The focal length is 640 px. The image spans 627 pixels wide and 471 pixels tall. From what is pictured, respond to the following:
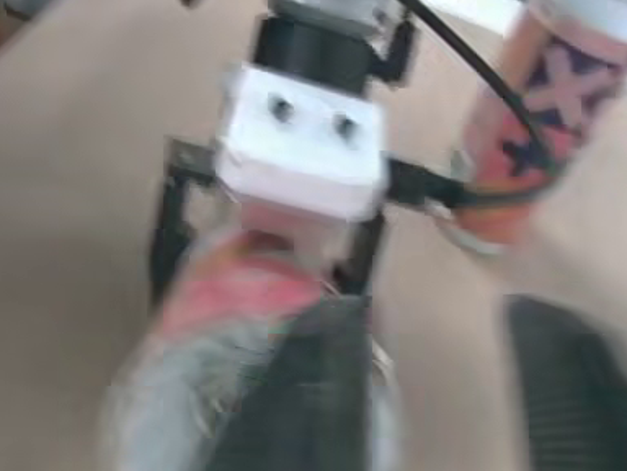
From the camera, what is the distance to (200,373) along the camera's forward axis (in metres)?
0.145

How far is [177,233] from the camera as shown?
24.8cm

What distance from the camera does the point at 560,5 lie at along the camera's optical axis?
29.7cm

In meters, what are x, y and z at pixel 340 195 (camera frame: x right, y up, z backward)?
(0.008, 0.011, -0.182)

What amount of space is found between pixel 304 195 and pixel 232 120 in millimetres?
29

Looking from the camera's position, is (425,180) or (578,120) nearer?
(425,180)

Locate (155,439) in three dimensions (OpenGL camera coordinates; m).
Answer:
(-0.034, -0.045, -0.143)

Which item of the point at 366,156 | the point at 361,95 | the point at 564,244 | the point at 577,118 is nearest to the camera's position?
the point at 366,156

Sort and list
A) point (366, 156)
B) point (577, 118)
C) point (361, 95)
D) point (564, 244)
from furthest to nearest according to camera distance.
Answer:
point (564, 244) → point (577, 118) → point (361, 95) → point (366, 156)

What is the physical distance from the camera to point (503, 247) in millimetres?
380

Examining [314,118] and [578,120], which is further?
[578,120]

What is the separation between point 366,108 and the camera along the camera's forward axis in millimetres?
200

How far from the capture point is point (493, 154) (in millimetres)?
344

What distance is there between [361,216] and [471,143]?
7.59 inches

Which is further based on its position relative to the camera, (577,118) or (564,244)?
(564,244)

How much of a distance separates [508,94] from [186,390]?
0.206m

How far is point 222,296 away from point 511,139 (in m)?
0.223

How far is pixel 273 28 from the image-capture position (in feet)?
0.807

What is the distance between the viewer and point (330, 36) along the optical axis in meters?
0.238

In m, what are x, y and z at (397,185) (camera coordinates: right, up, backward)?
(0.029, 0.017, -0.214)

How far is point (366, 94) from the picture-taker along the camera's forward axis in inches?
9.72

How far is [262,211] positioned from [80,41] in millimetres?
282

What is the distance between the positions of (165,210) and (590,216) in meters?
0.313
